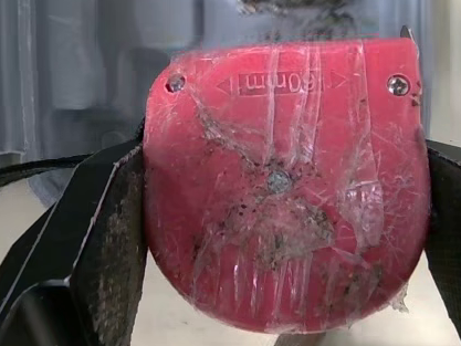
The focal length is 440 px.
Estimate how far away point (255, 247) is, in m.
0.081
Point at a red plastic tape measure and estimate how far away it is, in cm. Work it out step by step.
Location: (287, 192)
Endpoints: (279, 45), (293, 330)
Apparent span = √((293 − 279)² + (330 − 45)²) = 285 px
True span ≈ 5.4 cm
Distance from the camera = focal length × true span ÷ apparent span = 440 × 5.4 ÷ 285 = 8.3 cm
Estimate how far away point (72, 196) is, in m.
0.071
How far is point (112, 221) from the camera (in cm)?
7.3
